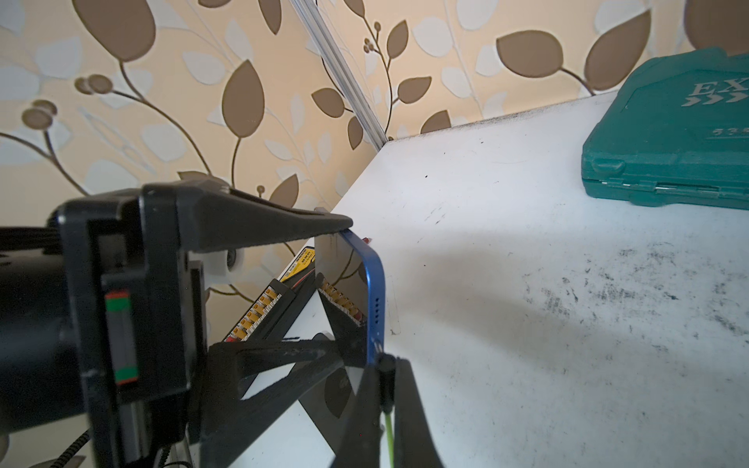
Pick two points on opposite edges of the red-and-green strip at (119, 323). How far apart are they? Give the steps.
Physical size: about 3.3 cm
Edges: (116, 290), (127, 384)
Size in pixels = sqrt((127 - 116)^2 + (384 - 290)^2) = 95 px
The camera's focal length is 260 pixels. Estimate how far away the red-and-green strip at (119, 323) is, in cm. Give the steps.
Distance = focal length * physical size / size in pixels = 260 * 3.3 / 95 = 9.0 cm
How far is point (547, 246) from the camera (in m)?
0.293
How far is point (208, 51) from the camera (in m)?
0.500
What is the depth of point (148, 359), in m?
0.097
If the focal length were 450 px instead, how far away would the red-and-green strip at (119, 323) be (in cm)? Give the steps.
Distance = focal length * physical size / size in pixels = 450 * 3.3 / 95 = 15.6 cm
